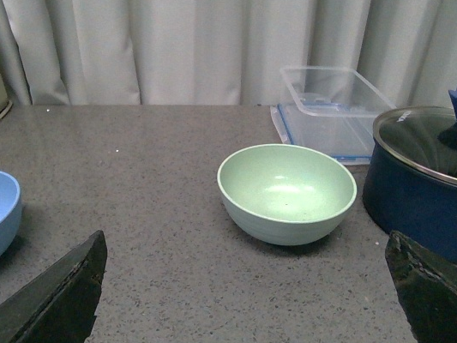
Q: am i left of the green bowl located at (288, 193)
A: yes
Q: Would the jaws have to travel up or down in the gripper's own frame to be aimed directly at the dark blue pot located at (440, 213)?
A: For pointing at the dark blue pot located at (440, 213), the required vertical shift in the end effector's frame is down.
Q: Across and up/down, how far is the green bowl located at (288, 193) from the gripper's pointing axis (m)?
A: The sideways and vertical offset from the gripper's axis to the green bowl located at (288, 193) is 0.081m to the right and 0.161m down.
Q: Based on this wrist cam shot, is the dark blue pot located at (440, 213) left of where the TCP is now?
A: no
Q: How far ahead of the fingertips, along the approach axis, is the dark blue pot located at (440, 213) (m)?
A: The dark blue pot located at (440, 213) is 0.166m ahead.
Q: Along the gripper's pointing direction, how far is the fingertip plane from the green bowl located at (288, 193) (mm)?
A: 253mm.
